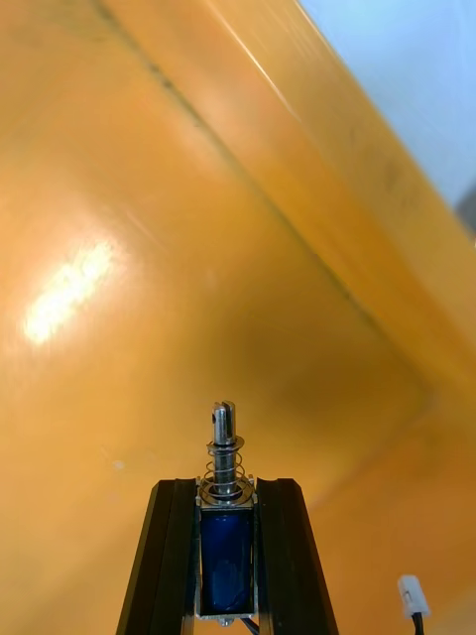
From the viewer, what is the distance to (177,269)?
15.4 centimetres

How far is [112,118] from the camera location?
14.1 centimetres

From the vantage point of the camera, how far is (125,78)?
0.455 ft

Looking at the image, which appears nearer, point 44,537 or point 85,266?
point 85,266

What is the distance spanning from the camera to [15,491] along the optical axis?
0.553 feet

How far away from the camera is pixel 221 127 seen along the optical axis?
142 millimetres

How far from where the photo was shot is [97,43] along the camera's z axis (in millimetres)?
136

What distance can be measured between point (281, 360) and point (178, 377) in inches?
1.71

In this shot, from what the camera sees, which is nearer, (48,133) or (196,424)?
(48,133)

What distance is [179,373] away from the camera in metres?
0.163

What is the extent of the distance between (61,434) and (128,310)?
6.2 centimetres

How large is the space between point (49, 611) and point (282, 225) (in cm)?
20.8

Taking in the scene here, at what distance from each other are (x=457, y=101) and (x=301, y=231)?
0.078 meters

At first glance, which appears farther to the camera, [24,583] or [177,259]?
[24,583]

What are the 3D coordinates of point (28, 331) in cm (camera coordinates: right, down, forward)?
(-8.0, 1.0, 15.5)

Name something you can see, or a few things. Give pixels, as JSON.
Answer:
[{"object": "white plug", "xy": [411, 597]}]

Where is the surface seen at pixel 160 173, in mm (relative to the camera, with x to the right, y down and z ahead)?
(-26, -51, 146)

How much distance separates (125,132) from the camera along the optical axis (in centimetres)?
14.3
